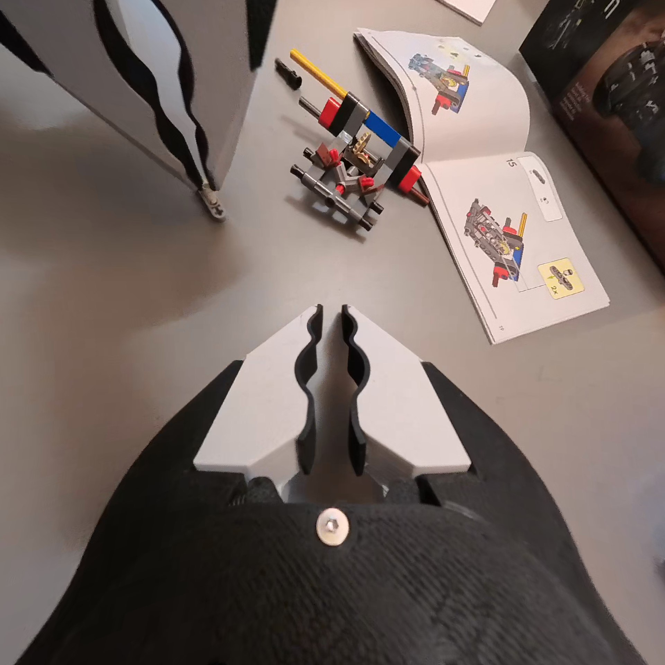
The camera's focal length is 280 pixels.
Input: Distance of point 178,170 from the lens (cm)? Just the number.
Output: 12.2
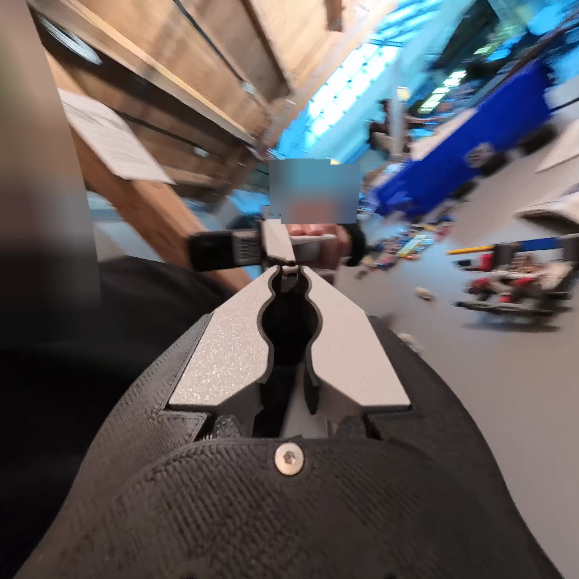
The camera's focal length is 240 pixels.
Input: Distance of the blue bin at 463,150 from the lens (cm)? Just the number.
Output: 48.6
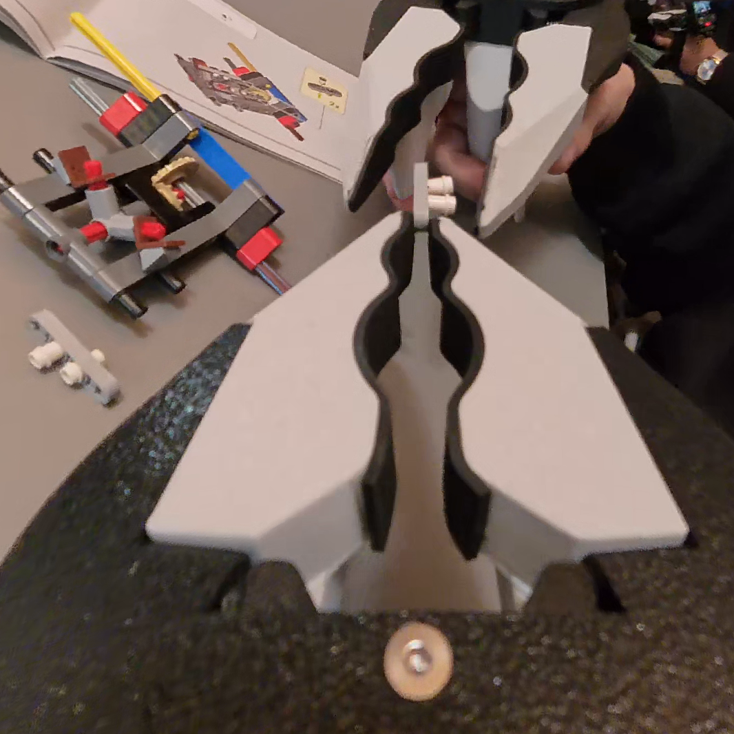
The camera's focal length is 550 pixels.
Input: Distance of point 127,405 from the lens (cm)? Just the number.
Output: 16.3
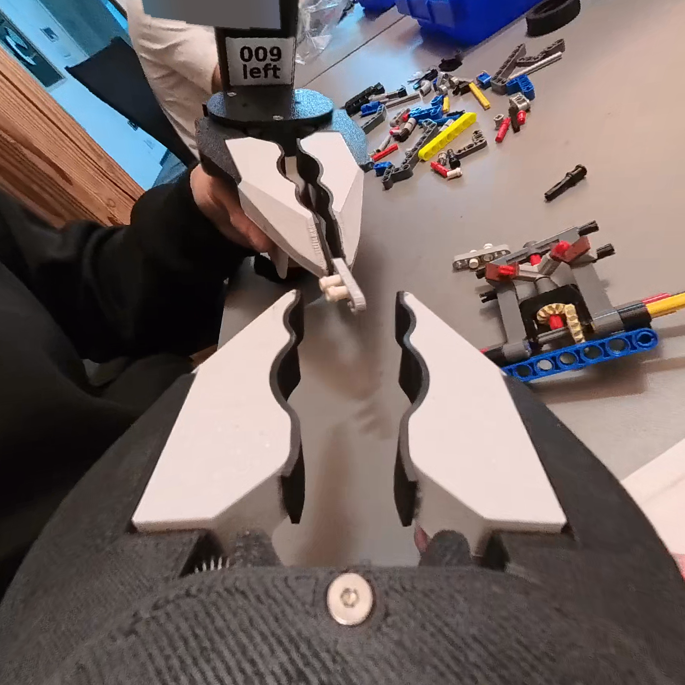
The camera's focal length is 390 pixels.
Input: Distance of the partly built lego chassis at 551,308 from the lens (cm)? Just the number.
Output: 16.0
